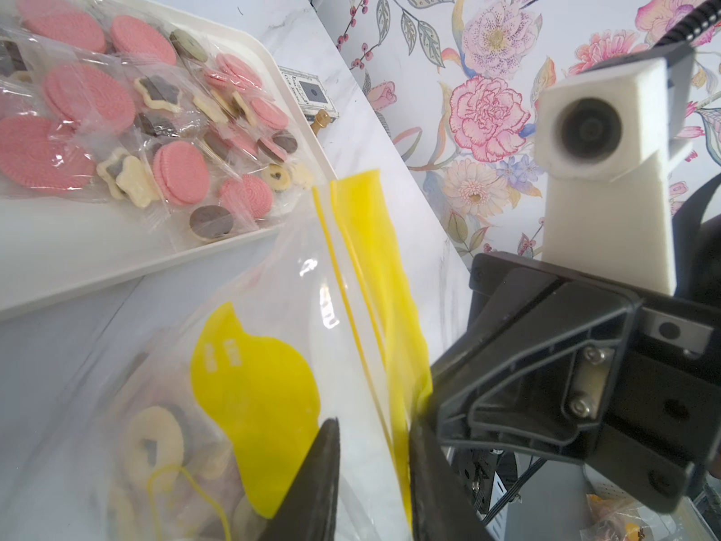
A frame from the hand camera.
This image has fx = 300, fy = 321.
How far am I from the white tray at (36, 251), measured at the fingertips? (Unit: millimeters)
approximately 214 mm

